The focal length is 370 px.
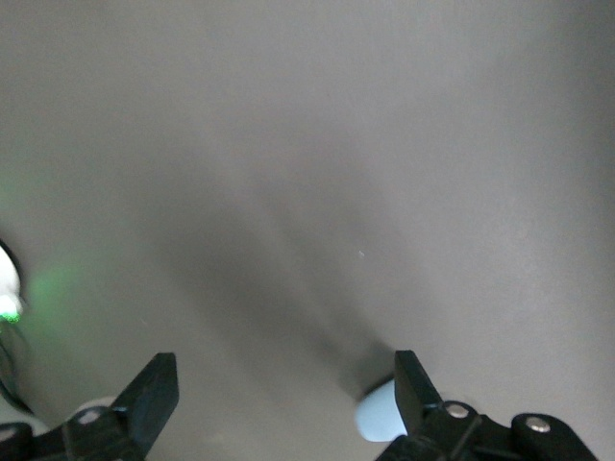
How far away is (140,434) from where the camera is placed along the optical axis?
0.397 feet

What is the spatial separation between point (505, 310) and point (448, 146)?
0.226 meters

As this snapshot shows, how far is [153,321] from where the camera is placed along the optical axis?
554mm

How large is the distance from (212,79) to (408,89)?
0.679 ft

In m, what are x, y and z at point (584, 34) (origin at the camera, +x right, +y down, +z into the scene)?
(0.249, -0.182, 0.336)

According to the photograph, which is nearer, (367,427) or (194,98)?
(194,98)

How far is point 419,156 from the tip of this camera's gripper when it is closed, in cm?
30.8

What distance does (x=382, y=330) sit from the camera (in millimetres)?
506

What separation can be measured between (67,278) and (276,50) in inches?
17.40

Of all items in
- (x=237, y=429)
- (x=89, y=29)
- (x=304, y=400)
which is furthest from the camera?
(x=237, y=429)

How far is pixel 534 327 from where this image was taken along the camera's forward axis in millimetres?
470

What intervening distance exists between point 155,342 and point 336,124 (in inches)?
16.85

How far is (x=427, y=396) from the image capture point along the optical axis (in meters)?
0.115

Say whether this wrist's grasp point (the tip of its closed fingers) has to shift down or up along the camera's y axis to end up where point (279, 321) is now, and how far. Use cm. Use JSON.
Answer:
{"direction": "down", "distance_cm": 5.9}

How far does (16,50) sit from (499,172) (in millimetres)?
549

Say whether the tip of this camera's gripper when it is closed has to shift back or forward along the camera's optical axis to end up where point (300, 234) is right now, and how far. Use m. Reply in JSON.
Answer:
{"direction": "forward", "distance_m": 0.298}

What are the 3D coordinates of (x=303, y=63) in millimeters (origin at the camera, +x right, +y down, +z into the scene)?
(-8, -175, 380)

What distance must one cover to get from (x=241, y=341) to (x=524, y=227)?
0.402 meters

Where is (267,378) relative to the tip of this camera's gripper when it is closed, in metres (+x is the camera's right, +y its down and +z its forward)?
(-0.056, 0.160, 0.409)

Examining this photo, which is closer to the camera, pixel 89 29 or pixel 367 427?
pixel 89 29

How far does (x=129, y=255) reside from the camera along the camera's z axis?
512mm

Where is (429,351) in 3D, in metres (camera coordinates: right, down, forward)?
(0.163, 0.161, 0.510)

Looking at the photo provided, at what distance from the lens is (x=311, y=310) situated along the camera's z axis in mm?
508

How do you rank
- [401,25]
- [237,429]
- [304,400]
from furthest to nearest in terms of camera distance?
[237,429]
[304,400]
[401,25]

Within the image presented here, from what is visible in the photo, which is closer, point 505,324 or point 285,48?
point 285,48

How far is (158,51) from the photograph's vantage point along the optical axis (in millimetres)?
394

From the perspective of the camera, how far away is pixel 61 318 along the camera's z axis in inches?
22.81
